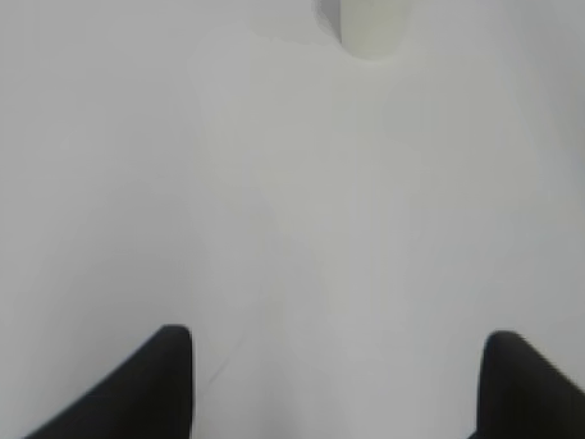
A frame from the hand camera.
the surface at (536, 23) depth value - 56 cm
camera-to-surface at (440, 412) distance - 36 cm
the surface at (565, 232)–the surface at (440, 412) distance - 16 cm
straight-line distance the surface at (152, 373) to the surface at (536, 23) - 56 cm
